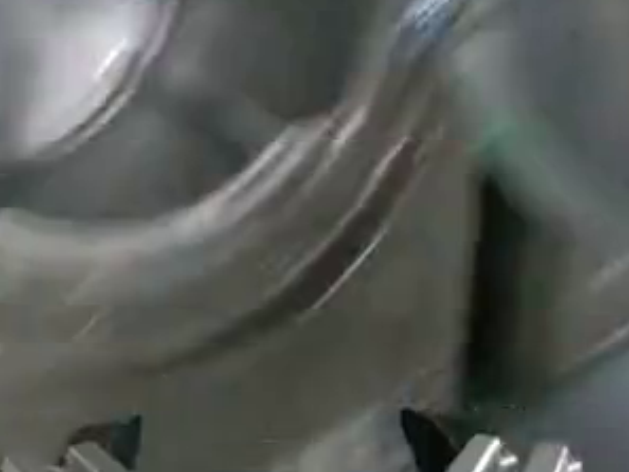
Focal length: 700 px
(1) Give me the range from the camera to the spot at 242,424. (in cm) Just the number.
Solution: 66.0
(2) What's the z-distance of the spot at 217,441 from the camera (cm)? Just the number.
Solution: 64.8
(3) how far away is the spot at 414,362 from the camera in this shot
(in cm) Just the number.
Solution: 80.9
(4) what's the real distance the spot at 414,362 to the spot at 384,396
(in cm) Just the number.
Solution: 5.2
